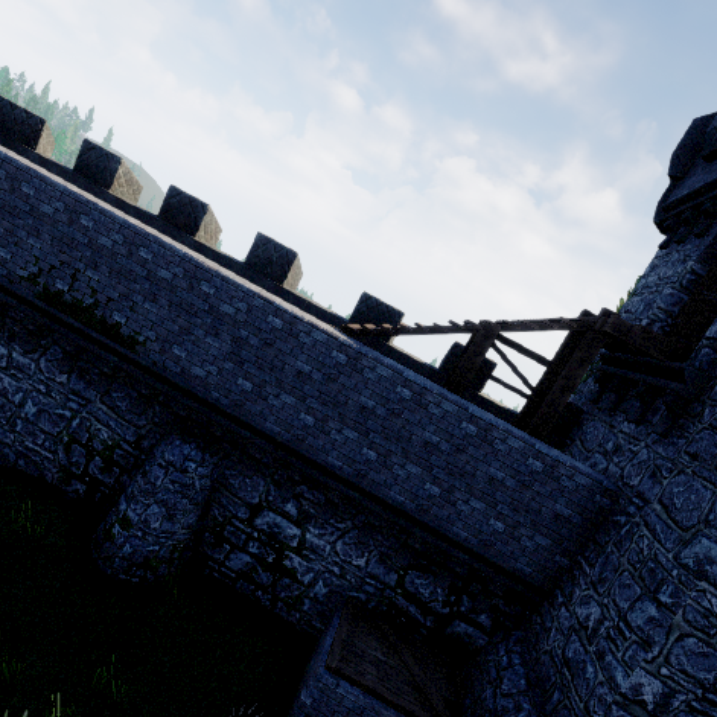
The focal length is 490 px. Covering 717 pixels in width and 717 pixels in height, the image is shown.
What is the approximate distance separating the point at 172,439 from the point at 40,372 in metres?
3.76

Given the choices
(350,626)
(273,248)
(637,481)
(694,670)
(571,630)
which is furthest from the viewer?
(273,248)

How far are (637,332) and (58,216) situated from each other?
481 inches

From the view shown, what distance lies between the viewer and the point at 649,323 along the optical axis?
40.1 feet

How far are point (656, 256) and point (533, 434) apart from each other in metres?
8.15

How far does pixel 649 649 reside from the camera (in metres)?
6.64

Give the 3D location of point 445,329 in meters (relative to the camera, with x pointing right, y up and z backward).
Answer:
(1.89, 0.59, -10.60)

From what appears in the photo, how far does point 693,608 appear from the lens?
6463 millimetres

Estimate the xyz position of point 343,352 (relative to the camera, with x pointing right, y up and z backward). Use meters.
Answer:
(-0.31, 0.09, -10.05)

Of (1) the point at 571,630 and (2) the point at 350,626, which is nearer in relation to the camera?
(1) the point at 571,630

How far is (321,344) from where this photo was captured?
10.1 m

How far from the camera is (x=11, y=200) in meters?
10.9

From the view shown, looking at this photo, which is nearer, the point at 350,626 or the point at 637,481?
the point at 637,481

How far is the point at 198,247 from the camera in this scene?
14.6 m

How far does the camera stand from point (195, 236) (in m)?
14.9

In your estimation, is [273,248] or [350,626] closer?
[350,626]

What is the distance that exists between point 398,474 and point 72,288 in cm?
812

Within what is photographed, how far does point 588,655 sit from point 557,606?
167 cm

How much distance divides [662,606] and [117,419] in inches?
447

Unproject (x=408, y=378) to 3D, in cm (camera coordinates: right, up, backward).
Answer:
(103, -44, -989)

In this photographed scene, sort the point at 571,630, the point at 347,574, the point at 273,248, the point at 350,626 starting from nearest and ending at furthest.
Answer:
1. the point at 571,630
2. the point at 350,626
3. the point at 347,574
4. the point at 273,248

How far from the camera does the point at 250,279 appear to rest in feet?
47.2

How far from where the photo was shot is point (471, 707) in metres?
8.98
